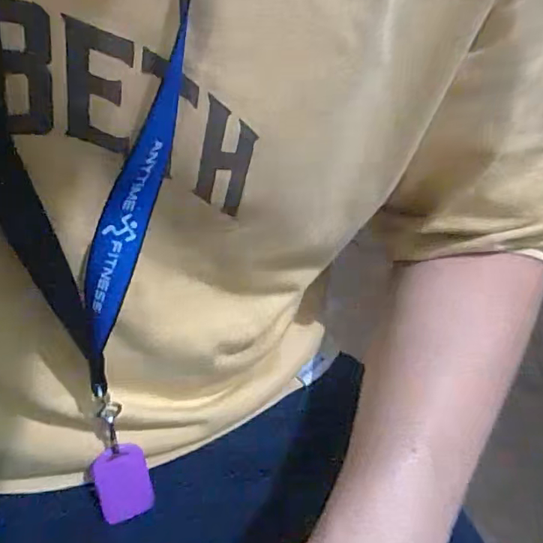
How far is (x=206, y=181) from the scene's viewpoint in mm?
215

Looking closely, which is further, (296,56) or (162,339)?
(162,339)

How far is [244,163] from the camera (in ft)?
0.69

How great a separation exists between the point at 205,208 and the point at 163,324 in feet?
0.24

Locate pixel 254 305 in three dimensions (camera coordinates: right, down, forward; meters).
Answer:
(-0.010, 0.019, 0.289)

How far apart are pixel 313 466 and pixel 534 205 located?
0.723ft

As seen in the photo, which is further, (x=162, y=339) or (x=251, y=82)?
(x=162, y=339)

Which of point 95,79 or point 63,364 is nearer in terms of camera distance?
point 95,79

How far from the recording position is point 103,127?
0.645 ft

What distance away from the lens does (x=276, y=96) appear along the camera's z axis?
19.3 centimetres

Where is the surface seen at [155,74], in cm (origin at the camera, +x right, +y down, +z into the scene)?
(-4.3, -7.3, 18.6)

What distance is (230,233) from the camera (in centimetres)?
24.1

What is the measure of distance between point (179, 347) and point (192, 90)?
142mm

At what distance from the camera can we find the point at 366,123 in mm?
220

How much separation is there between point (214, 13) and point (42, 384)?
18.7cm

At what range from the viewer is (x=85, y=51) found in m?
0.18

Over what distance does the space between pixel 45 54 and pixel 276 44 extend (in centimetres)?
8.2

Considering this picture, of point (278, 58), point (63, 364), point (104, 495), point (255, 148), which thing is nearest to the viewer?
point (278, 58)

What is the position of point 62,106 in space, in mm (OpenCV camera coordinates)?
(-79, -62, 189)

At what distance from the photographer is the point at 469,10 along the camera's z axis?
7.61 inches

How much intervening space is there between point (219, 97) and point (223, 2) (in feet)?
0.11

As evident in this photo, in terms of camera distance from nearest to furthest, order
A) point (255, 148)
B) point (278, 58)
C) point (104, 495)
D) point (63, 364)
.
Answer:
point (278, 58) → point (255, 148) → point (63, 364) → point (104, 495)

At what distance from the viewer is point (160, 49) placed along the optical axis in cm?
18.0
